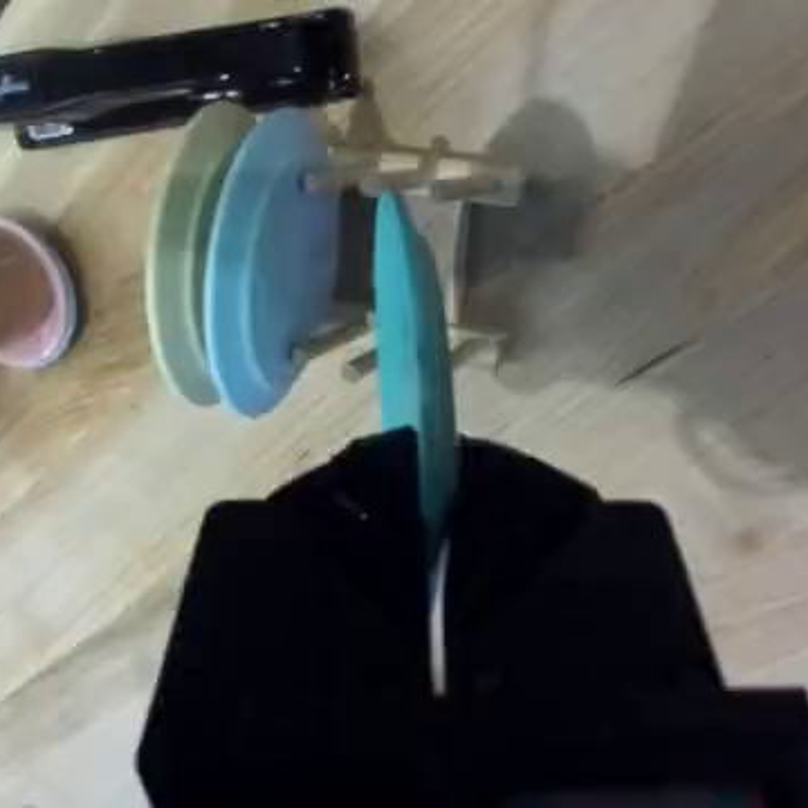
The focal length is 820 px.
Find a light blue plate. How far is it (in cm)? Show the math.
Location: (274, 223)
Opposite edges: (263, 414), (279, 110)
Span in pixels = sqrt((279 - 263)**2 + (414 - 110)**2) = 304 px
Physical span ~ 10.6 cm
Depth = focal length * physical span / span in pixels = 820 * 10.6 / 304 = 28.6 cm
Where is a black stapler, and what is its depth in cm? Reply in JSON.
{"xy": [120, 88], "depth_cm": 33.4}
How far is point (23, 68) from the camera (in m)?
0.33
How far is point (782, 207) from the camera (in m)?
0.30
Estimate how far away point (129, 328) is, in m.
0.43
